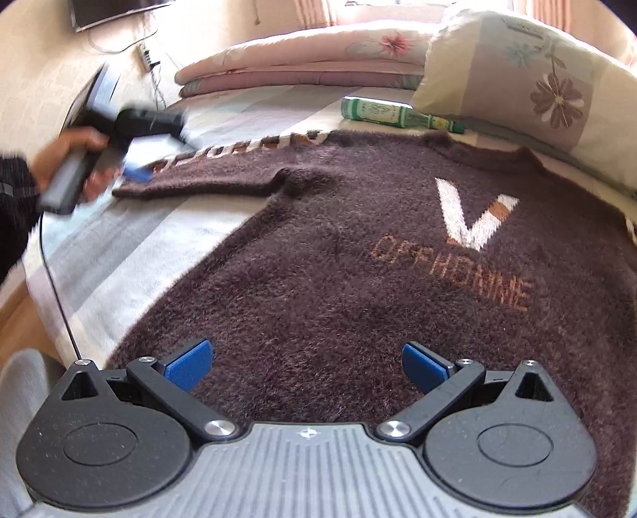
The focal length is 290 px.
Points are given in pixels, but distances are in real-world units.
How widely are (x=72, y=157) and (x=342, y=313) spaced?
1.055ft

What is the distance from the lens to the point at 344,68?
2.429 feet

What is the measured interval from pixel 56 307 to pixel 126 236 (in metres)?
0.15

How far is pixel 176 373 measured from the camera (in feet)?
0.32

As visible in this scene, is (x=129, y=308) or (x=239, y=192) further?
(x=239, y=192)

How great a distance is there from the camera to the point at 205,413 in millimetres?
64

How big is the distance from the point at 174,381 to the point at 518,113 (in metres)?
0.61

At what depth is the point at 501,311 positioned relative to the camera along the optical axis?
0.20 meters

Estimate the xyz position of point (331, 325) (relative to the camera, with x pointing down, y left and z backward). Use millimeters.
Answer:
(39, -17, -217)

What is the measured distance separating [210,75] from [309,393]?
1321mm

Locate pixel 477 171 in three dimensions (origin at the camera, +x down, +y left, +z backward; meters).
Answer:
(-0.140, -0.232, -0.342)

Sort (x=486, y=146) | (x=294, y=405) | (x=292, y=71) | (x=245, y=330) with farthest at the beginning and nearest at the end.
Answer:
(x=292, y=71) → (x=486, y=146) → (x=245, y=330) → (x=294, y=405)

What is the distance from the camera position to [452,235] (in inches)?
10.46

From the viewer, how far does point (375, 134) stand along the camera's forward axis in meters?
0.44

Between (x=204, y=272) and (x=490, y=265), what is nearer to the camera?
(x=490, y=265)

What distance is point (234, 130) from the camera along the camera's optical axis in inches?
23.73

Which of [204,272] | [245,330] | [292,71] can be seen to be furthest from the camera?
[292,71]

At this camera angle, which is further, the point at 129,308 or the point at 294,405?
the point at 129,308

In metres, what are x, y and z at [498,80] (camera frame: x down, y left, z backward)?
(-0.352, -0.347, -0.370)

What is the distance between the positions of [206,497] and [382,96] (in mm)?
830

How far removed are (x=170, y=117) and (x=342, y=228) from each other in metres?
0.24

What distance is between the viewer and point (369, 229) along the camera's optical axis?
0.29 meters

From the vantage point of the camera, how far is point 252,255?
11.09 inches
